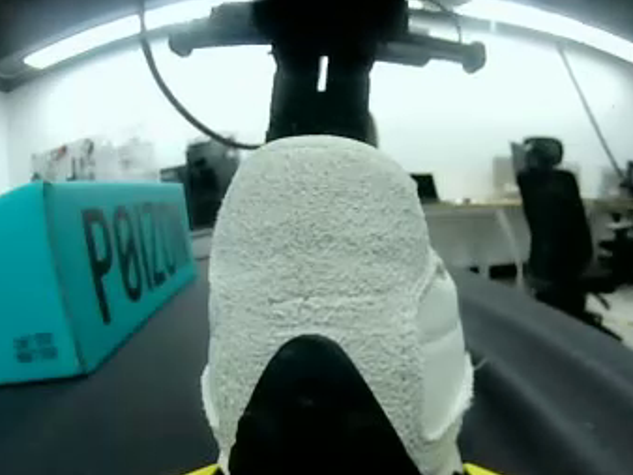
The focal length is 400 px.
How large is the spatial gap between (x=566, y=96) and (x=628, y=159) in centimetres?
105.3

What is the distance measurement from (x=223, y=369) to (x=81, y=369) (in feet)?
0.812

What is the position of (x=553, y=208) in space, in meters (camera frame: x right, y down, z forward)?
(1.102, -0.191, 1.638)

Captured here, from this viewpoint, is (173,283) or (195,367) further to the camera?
(173,283)

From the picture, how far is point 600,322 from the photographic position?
177.0 centimetres

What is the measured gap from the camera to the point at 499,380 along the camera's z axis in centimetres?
19.0

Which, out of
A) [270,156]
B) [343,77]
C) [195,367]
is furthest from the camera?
[195,367]

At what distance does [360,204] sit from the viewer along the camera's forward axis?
0.312 ft

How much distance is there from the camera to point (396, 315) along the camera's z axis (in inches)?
3.43

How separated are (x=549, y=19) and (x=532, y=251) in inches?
102.32

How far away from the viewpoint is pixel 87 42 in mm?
2553

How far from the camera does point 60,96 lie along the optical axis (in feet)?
9.605

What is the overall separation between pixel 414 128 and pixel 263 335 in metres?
3.264

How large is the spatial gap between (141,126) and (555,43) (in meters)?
3.886

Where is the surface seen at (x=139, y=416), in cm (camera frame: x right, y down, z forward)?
(-10.6, 9.9, 19.8)

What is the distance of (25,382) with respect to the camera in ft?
0.845

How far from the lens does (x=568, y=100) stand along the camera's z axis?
3185 millimetres

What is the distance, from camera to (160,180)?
8.953 ft

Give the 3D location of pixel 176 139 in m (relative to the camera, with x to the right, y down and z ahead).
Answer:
(-1.113, -0.833, 3.008)

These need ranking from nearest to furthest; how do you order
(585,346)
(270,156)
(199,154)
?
(270,156) → (585,346) → (199,154)

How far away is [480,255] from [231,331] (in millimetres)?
3579

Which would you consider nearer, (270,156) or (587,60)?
(270,156)

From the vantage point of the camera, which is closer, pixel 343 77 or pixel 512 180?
pixel 343 77
